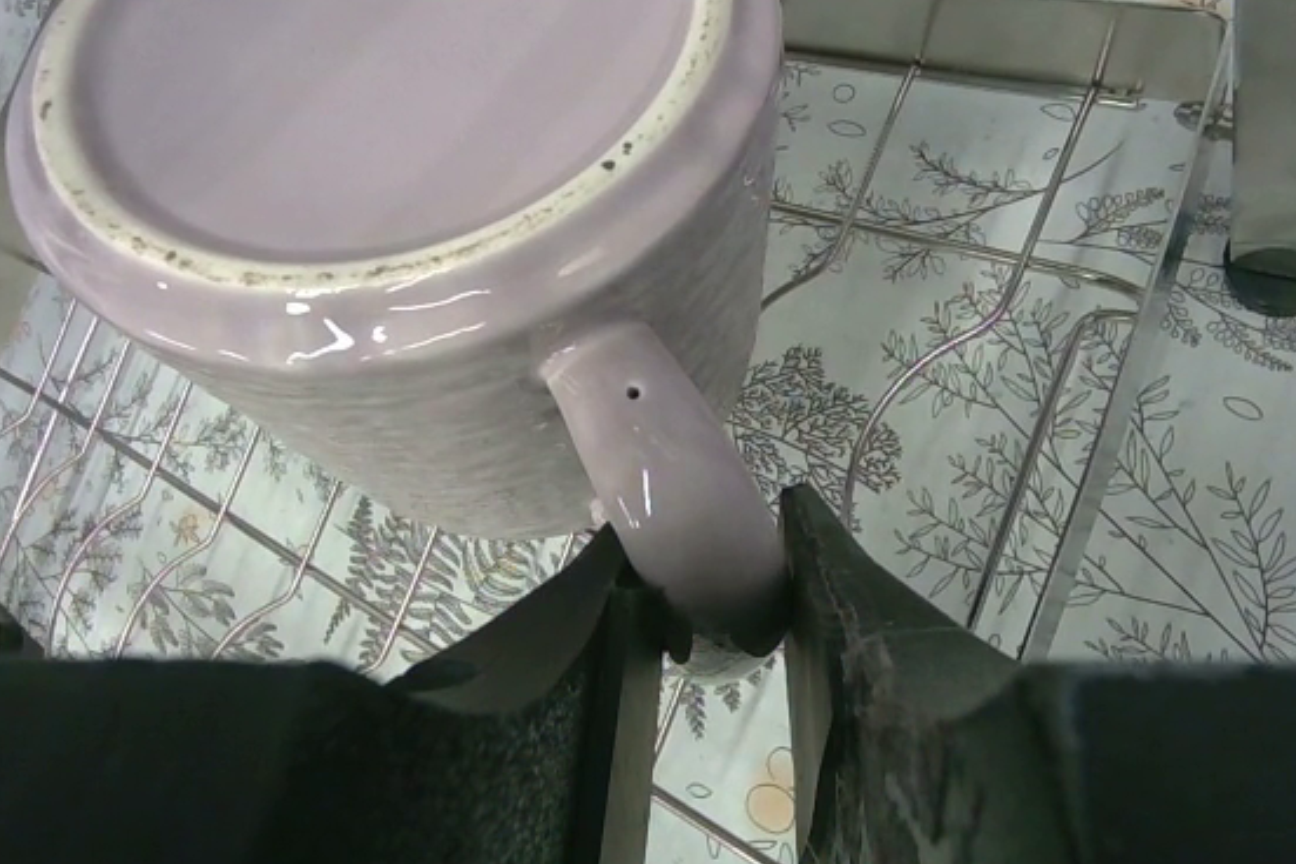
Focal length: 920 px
If the camera were pointing due south, would the handle be east or west of the mauve mug? -> west
To hold on to the mauve mug for as long as possible while panning, which way should the camera go, left or right? -> left
